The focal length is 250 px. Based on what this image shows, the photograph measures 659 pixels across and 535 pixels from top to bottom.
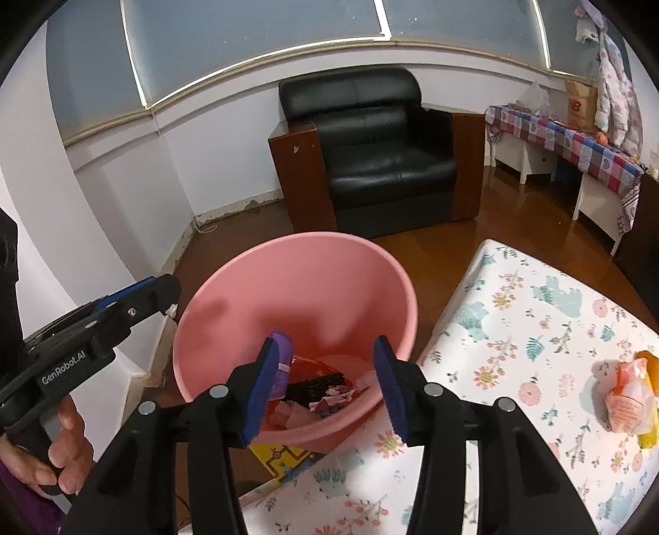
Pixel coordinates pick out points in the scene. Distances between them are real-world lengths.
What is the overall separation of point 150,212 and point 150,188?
15.4 cm

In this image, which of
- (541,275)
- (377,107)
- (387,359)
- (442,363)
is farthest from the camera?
(377,107)

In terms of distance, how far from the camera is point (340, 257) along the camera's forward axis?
0.909 ft

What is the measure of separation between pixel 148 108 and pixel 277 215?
1.196m

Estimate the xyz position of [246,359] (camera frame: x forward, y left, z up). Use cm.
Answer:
(30.6, 10.6, -10.3)

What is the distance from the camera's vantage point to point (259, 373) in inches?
3.55

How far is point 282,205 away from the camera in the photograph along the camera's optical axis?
158.9 cm

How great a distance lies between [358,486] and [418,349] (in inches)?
24.92

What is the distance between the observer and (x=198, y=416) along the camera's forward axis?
0.061 metres

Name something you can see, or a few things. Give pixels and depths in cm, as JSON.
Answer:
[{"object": "pink bucket", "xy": [231, 312], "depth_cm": 28.5}, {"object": "table", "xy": [514, 329], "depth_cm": 18.1}]

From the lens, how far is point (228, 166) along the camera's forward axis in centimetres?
147.7

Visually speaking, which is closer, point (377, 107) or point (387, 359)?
point (387, 359)

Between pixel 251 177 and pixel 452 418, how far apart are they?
1756mm

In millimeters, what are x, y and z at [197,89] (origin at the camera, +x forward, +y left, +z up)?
(1051, 783, 1147)

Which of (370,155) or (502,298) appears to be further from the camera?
(370,155)

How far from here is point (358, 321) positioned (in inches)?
12.63

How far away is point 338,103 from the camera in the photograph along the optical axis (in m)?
1.109

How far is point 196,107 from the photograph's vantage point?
1.136 metres
